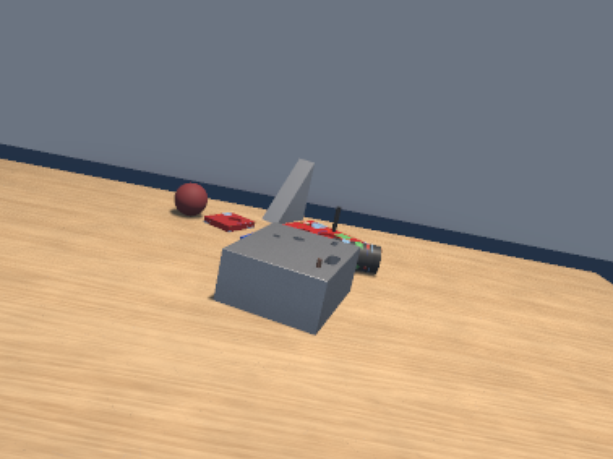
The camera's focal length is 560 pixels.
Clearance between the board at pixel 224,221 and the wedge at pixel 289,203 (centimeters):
6.8
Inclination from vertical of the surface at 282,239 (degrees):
90
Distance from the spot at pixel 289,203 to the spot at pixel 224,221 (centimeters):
17.4
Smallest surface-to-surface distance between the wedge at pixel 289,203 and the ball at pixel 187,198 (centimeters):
13.5
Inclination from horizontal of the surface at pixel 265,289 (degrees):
90
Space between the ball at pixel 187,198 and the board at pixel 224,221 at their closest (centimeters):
1.6
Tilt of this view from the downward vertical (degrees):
75
